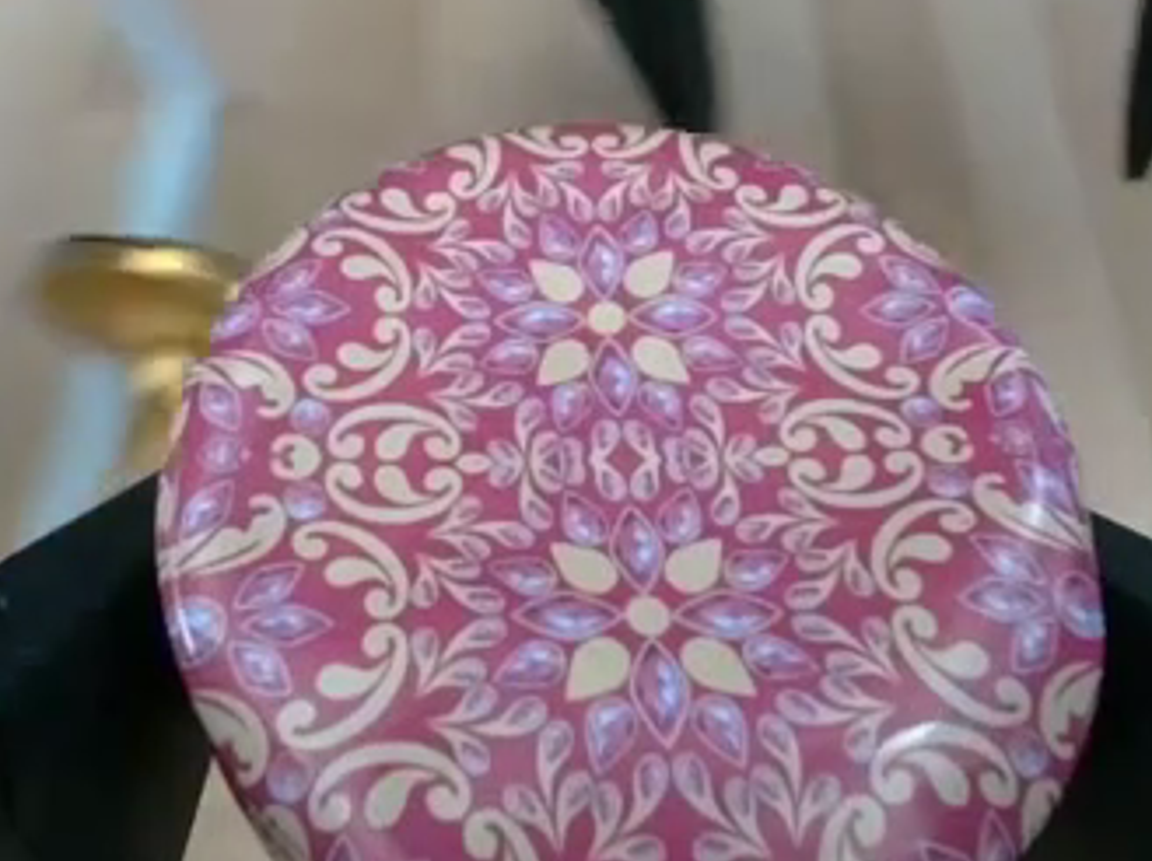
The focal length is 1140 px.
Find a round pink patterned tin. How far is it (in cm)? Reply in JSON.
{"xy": [628, 582], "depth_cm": 7.0}
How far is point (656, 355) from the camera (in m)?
0.08
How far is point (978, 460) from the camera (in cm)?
7.4
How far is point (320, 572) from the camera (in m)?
0.07
